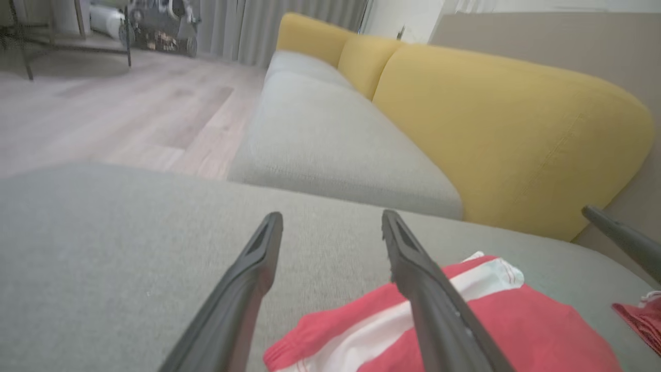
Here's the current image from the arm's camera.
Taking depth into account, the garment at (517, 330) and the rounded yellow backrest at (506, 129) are 54.7 cm apart.
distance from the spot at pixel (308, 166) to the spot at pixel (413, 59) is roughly 91.2 cm
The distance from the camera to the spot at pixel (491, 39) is 110.5 cm.
